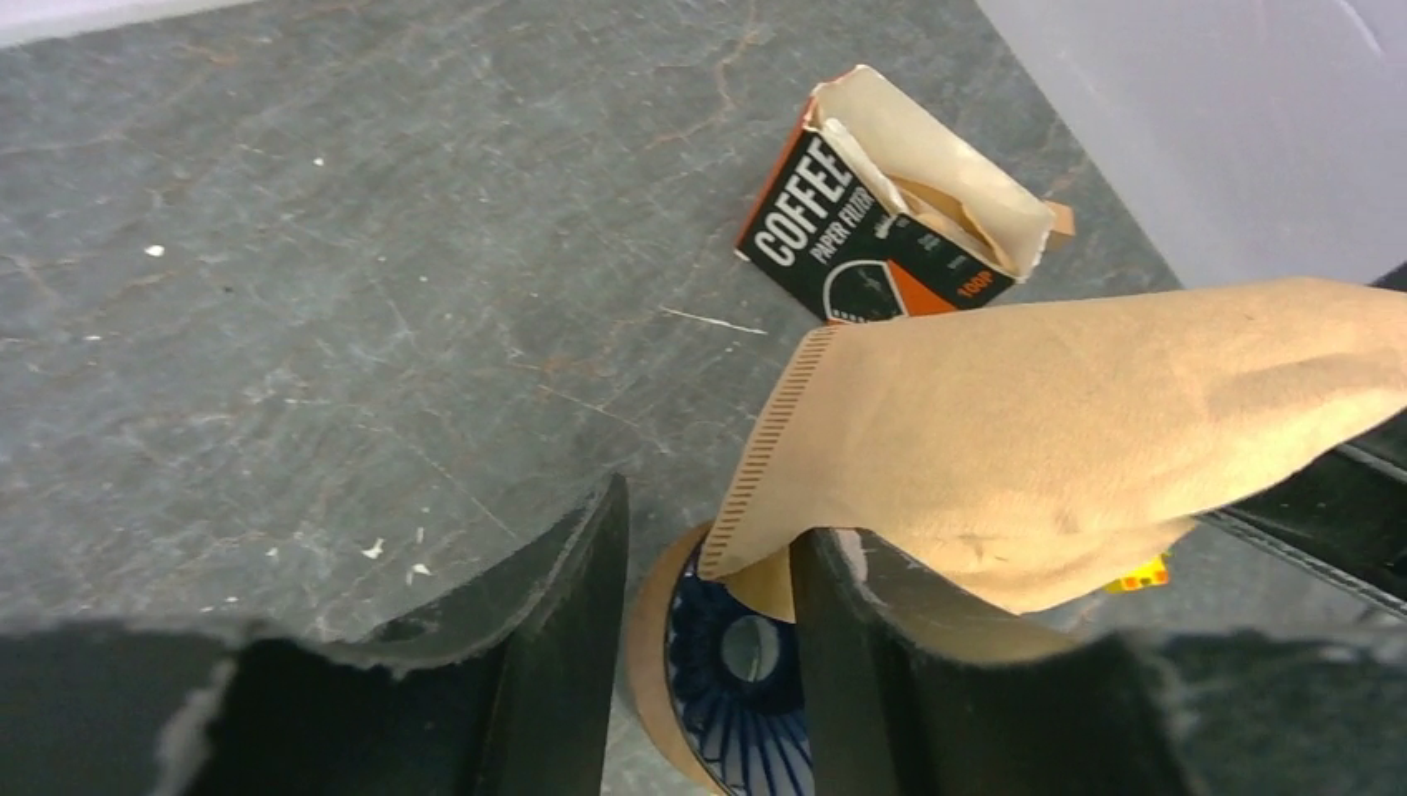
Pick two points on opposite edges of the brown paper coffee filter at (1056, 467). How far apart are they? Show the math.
Real size ~ 5.3 cm
Edge pixels: (1041, 304), (1069, 598)
Size in the image = sqrt((1069 - 1041)**2 + (598 - 304)**2) = 295 px
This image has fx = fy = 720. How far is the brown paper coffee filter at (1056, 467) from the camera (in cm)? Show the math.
Distance = focal length * real size / size in the image = 720 * 5.3 / 295 = 12.9 cm
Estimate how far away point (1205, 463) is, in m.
0.115
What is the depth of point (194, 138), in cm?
40.6
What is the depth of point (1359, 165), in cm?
48.1
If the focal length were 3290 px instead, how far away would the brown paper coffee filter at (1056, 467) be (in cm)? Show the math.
Distance = focal length * real size / size in the image = 3290 * 5.3 / 295 = 59.1 cm
